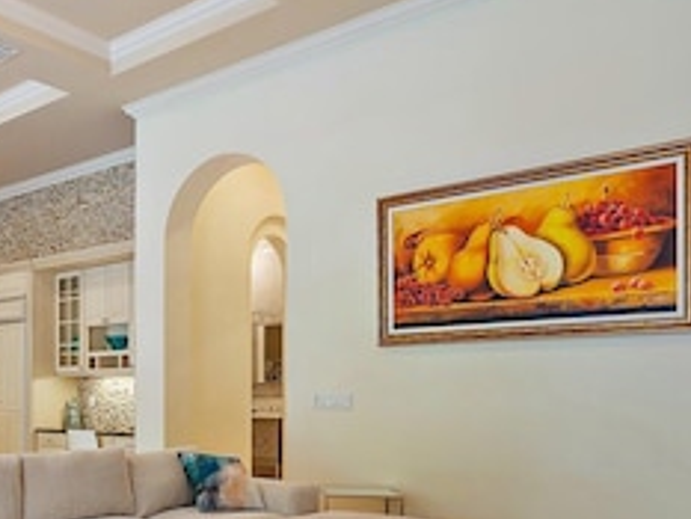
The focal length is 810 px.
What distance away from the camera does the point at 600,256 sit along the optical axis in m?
4.44

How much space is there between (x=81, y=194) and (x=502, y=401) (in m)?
4.59

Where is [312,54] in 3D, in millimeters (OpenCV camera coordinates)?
(-267, -1240, 5448)

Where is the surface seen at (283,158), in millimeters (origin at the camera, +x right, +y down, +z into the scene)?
(-449, -629, 5502)

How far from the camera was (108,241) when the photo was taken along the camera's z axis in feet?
23.7

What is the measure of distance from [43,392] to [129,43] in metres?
3.70

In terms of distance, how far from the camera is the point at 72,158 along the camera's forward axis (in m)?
7.29

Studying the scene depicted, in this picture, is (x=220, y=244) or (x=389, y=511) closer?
(x=389, y=511)

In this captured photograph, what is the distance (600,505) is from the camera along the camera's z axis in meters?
4.30

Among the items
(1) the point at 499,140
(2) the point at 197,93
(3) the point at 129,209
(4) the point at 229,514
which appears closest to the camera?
(4) the point at 229,514

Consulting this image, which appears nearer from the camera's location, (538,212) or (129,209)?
(538,212)

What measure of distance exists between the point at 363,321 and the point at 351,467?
0.90 meters

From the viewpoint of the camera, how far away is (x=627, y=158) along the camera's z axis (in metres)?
4.42

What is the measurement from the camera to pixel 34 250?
25.4ft

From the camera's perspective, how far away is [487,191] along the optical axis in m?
4.76

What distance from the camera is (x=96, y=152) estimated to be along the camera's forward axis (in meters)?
7.17

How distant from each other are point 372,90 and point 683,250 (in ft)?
6.39

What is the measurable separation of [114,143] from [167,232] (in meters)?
1.48

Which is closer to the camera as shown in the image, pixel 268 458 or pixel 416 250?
pixel 416 250

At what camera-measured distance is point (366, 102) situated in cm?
524

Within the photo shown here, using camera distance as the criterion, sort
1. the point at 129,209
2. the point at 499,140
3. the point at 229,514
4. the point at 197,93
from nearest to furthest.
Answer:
the point at 229,514, the point at 499,140, the point at 197,93, the point at 129,209

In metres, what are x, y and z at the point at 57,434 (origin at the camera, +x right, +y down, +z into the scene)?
(-2.78, 1.67, 7.36)

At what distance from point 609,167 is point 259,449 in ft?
14.3
